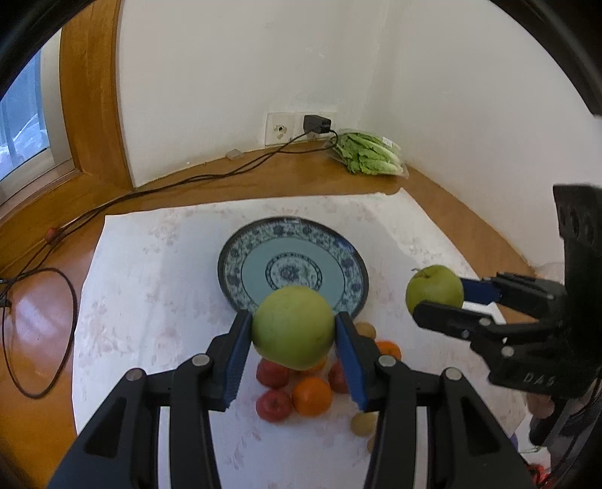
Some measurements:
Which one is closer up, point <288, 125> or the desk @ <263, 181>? the desk @ <263, 181>
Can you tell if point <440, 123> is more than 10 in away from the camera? yes
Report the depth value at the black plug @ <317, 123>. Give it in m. roughly 0.523 m
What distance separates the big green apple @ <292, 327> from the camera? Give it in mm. roughly 102 mm
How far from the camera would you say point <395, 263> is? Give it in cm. roughly 32.4 cm
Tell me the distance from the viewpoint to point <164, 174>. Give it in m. roughly 0.402 m
